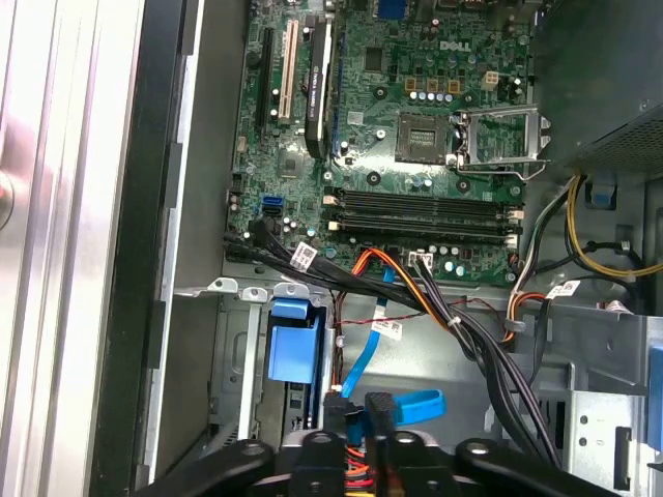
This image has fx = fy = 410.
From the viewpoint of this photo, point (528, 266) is 33.3 cm away.
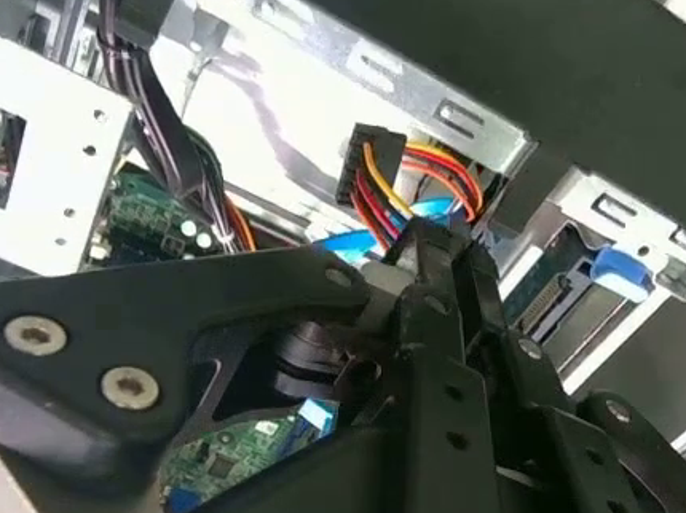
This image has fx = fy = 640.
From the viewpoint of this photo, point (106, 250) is 33.4 cm away.
